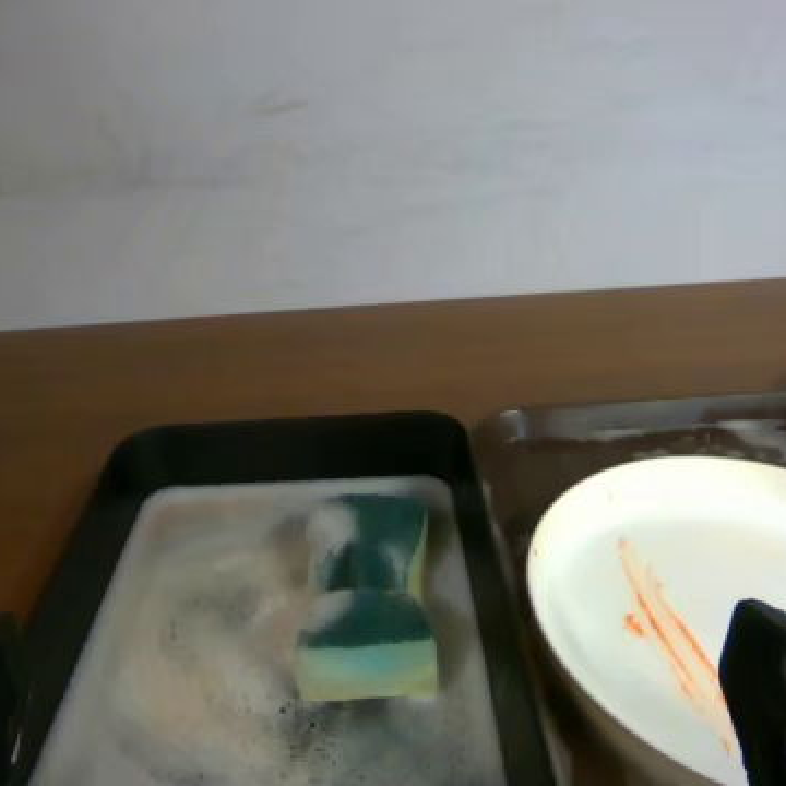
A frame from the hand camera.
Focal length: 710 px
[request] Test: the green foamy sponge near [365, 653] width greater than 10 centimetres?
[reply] No.
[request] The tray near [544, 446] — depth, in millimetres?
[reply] 425 millimetres from the camera.
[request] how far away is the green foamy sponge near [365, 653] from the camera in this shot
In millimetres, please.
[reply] I'd estimate 264 millimetres.
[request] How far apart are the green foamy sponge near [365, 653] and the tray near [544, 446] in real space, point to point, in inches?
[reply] I'd say 8.0 inches.
